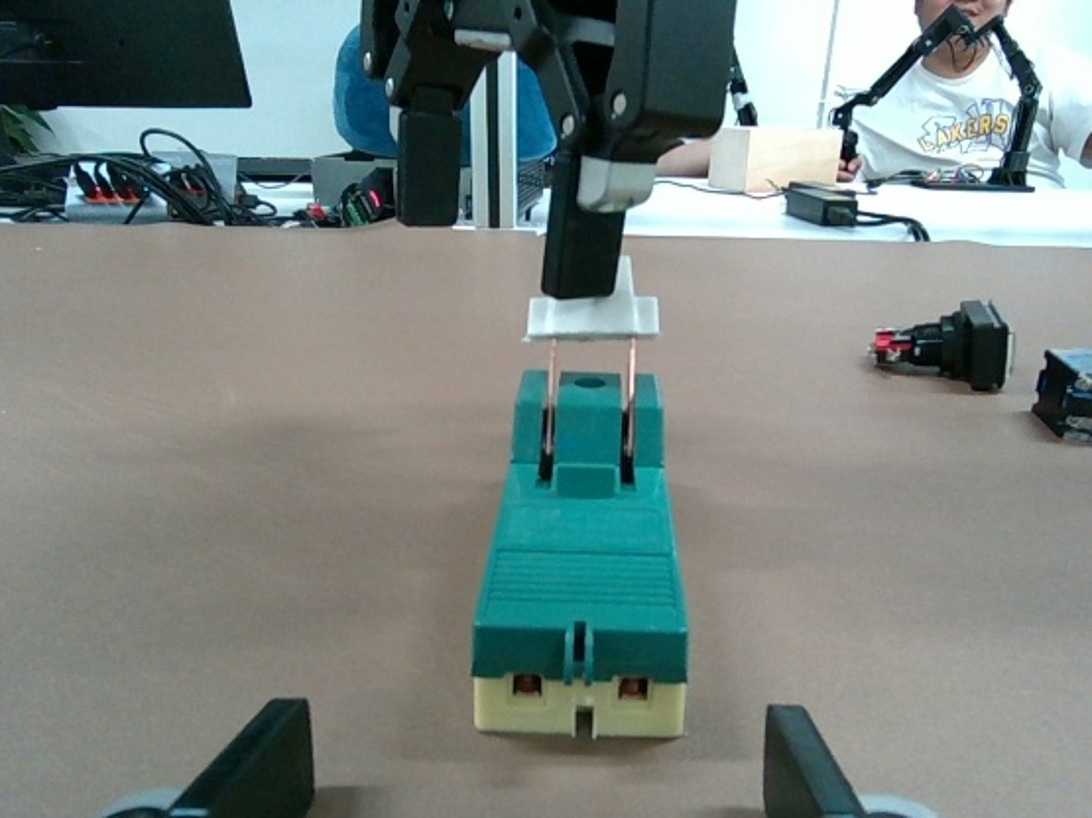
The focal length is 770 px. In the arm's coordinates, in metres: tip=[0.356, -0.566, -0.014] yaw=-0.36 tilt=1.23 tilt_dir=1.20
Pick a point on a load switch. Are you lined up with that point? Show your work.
Load switch: at (579, 567)
Where the gripper would land if lowered vertically: (540, 745)
Error right in the picture ≈ 0.008 m
Error up in the picture ≈ 0.018 m
Picture right, in the arm's axes = (cos(yaw), sin(yaw)) = (cos(-0.36), sin(-0.36)) = (0.936, -0.352)
Picture up, in the arm's axes = (-sin(yaw), cos(yaw)) = (0.352, 0.936)
Move = error right · picture right + error up · picture up = 0.008 · (0.936, -0.352) + 0.018 · (0.352, 0.936) = (0.014, 0.014) m
New position = tip + move = (0.356, -0.566) + (0.014, 0.014) = (0.370, -0.552) m
Length of the move = √(0.014² + 0.014²) = 0.01980 m
Lined up (within 0.02 m)? 0.01980 < 0.02, so yes
